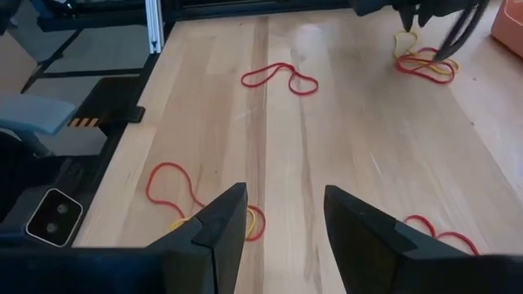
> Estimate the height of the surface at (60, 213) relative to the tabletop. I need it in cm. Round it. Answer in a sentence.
Its height is 3 cm.
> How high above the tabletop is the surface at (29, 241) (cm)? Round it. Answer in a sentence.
Its height is 4 cm.
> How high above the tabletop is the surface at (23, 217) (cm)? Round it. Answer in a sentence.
Its height is 5 cm.
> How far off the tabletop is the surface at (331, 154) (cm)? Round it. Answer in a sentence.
Its height is 0 cm.
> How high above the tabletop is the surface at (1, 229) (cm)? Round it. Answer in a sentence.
It's 5 cm up.
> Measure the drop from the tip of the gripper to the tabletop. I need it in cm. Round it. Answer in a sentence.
The tips are 14 cm up.
